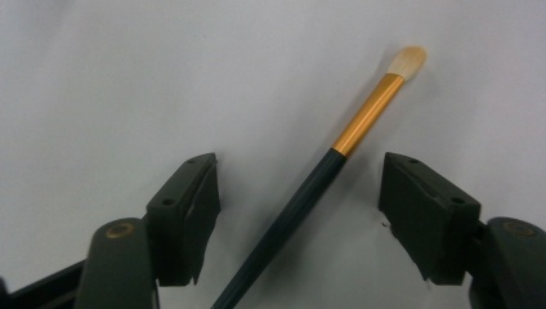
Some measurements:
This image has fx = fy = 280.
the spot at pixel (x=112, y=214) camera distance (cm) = 10.5
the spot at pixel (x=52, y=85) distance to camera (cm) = 10.6
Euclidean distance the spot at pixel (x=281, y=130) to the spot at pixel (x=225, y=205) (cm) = 3.5
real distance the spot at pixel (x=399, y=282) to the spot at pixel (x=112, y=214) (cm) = 11.3
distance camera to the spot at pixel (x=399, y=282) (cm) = 10.7
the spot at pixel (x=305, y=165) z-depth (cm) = 10.7
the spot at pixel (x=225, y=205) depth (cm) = 10.6
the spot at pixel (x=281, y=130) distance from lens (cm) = 10.7
